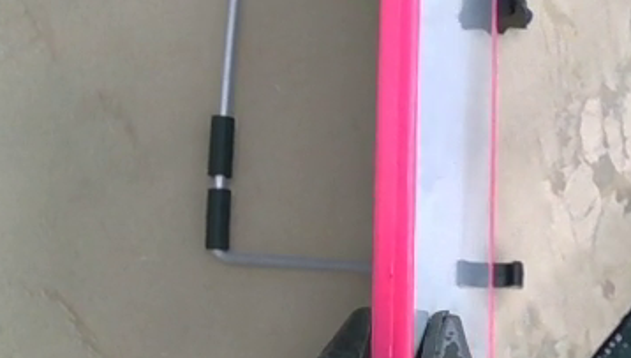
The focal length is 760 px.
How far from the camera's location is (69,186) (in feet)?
1.039

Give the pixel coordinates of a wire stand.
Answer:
[222, 145]

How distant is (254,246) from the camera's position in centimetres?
35.2

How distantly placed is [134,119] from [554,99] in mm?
258

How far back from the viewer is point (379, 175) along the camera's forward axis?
0.113 m

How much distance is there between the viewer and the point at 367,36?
1.295 ft

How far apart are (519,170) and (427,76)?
331mm

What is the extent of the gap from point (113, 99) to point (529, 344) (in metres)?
0.263

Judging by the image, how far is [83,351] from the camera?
31.2 cm

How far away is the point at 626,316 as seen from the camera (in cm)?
47.4

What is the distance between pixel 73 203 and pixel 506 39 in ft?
0.861

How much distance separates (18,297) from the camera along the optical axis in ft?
0.995

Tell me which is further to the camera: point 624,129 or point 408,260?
point 624,129

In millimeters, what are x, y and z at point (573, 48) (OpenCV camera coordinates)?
(167, -85, 474)

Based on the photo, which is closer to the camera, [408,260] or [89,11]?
[408,260]

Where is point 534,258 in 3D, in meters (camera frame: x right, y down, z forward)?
(0.131, 0.047, 0.438)

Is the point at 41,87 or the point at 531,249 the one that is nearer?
the point at 41,87

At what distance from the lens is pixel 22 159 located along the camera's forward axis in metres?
0.309
